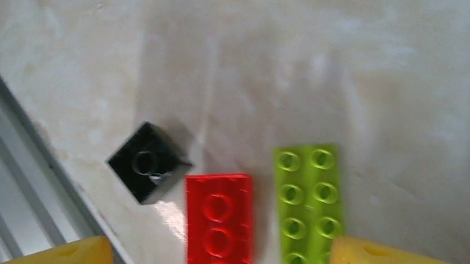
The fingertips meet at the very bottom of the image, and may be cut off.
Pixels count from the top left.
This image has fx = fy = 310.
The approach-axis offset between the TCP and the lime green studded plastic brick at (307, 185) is 5.6 centimeters.
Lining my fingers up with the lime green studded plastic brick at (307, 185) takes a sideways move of 4.3 centimeters to the right.
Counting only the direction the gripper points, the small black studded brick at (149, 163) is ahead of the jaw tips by 7.1 centimeters.
